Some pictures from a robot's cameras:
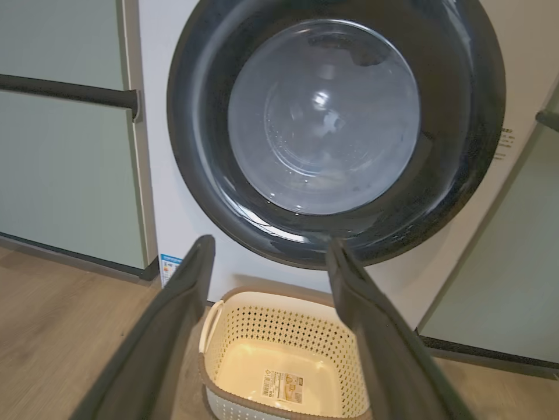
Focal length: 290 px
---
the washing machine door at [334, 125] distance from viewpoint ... 45.7 centimetres
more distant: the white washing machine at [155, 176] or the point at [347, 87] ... the white washing machine at [155, 176]
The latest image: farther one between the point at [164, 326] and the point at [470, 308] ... the point at [470, 308]
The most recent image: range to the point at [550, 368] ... 64.6 centimetres
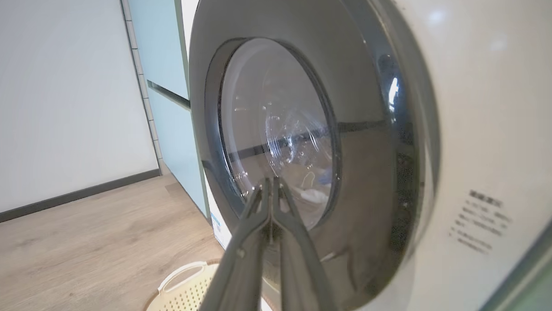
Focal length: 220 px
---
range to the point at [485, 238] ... 15.5 centimetres
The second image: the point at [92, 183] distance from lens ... 122.2 centimetres
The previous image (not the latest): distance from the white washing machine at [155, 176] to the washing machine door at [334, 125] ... 34.8 centimetres
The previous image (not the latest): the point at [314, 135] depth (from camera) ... 47.3 centimetres
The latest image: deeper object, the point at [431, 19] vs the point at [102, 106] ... the point at [102, 106]
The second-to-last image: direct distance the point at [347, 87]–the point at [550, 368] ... 79.6 centimetres
